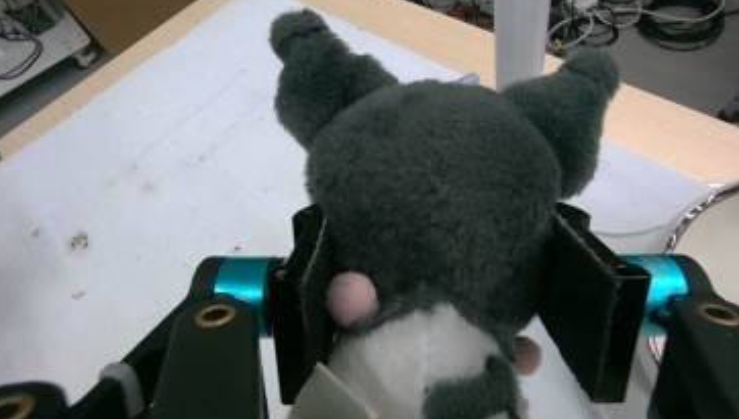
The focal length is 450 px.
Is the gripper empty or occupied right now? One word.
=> Occupied
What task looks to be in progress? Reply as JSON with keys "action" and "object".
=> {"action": "grasping", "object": "plush toy"}
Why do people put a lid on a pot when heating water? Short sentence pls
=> A lid traps heat and steam, so the water boils faster.
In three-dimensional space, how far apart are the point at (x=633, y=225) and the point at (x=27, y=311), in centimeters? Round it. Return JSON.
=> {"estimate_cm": 47}
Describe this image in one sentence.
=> A dark grey and white plush toy sits between two black gripper jaws above a white-covered table, with cables on the floor in the background.
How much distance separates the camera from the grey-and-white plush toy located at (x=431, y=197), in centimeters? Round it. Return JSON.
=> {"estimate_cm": 8}
